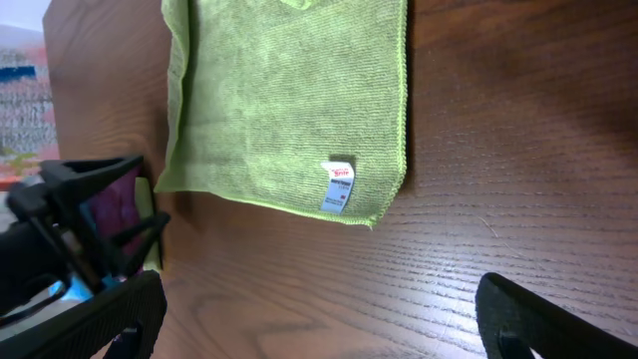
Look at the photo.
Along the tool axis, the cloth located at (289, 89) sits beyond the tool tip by 17.7 centimeters.
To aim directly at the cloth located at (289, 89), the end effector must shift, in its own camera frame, up.
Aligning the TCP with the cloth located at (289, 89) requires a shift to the left.
